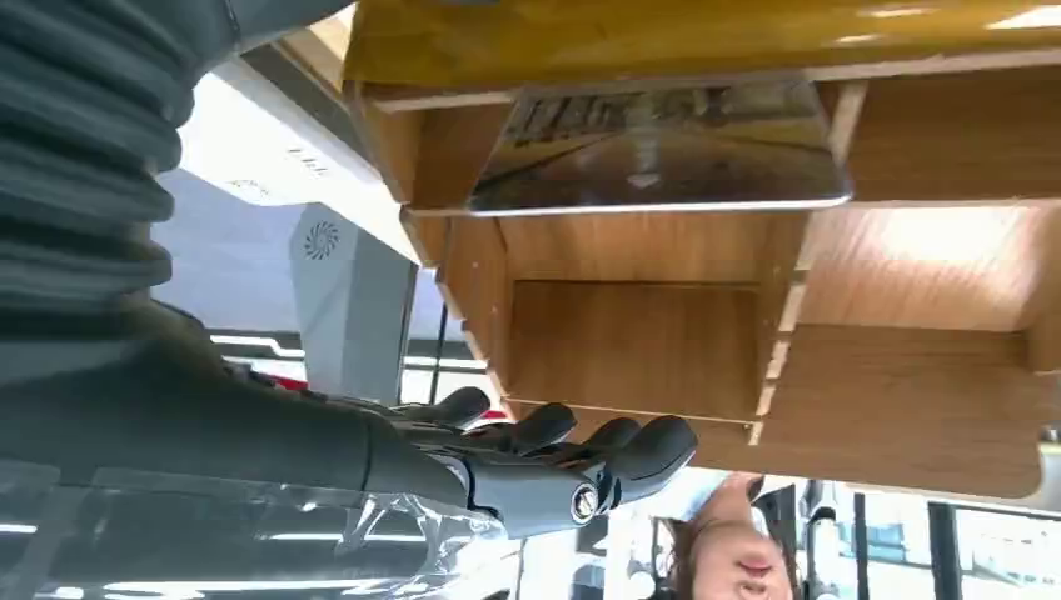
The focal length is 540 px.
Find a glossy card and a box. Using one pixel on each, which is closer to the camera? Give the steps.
Glossy card: at (651, 144), depth ≈ 8.9 cm
Box: at (651, 330), depth ≈ 21.0 cm
Depths: 8.9 < 21.0
Closer: glossy card
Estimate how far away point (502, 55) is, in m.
0.108
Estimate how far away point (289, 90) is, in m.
0.200
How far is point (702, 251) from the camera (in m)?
0.197
